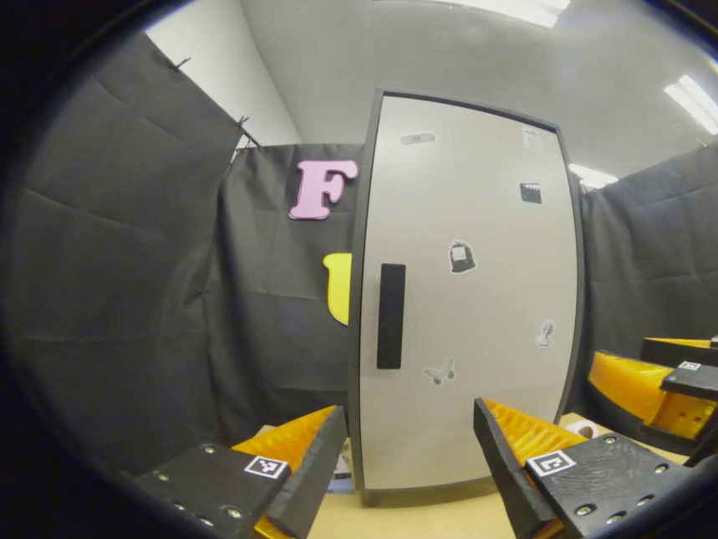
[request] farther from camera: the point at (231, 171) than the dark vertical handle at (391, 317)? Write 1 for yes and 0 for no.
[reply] 1
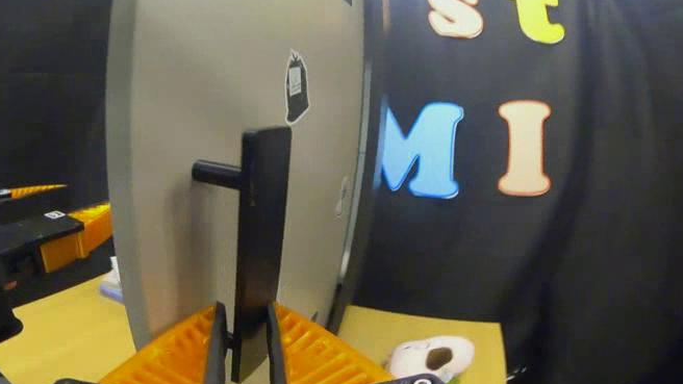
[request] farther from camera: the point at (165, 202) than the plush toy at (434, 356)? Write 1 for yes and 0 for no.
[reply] 0
